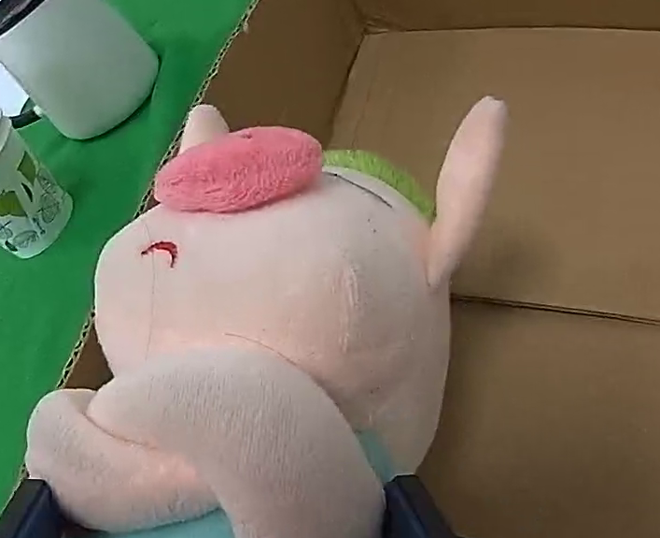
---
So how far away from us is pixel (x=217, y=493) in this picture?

85 millimetres

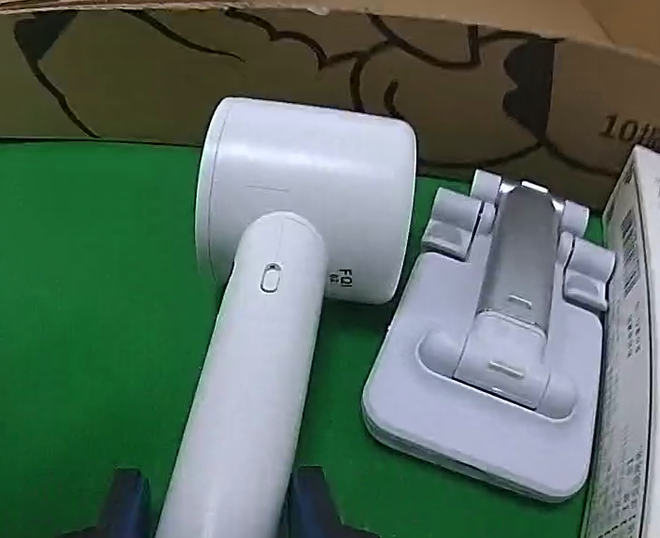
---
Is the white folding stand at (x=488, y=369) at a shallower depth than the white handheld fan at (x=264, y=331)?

Nope

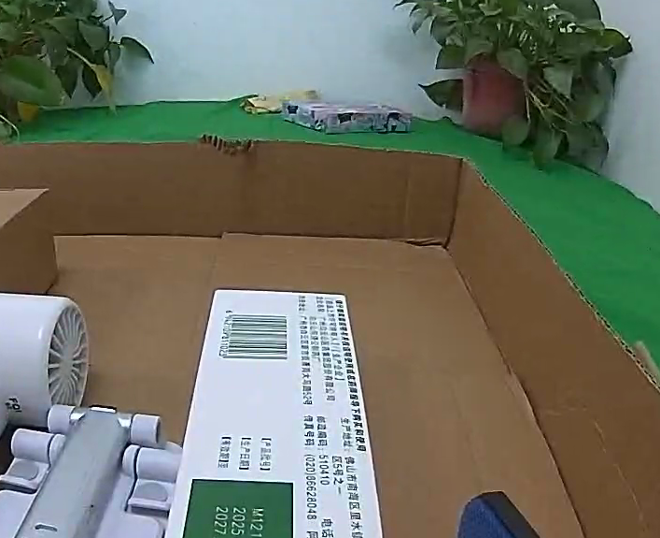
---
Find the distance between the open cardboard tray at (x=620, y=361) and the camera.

202 millimetres

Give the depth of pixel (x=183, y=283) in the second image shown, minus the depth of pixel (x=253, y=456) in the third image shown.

26 millimetres

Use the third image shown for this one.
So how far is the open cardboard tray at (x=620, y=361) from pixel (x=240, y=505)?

153 millimetres

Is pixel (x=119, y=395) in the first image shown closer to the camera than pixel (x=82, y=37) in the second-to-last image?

Yep

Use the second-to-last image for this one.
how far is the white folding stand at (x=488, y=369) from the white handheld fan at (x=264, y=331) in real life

65 millimetres

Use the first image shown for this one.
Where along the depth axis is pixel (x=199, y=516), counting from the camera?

88 millimetres

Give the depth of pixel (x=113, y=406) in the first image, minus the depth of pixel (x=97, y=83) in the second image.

-144 millimetres

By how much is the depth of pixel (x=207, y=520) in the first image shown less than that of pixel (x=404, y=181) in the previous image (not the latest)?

65 millimetres

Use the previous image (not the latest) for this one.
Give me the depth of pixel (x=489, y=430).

149 millimetres

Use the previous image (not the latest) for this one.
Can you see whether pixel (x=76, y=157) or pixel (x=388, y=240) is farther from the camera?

Pixel (x=76, y=157)

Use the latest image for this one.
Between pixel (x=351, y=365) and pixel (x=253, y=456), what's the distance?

61 millimetres

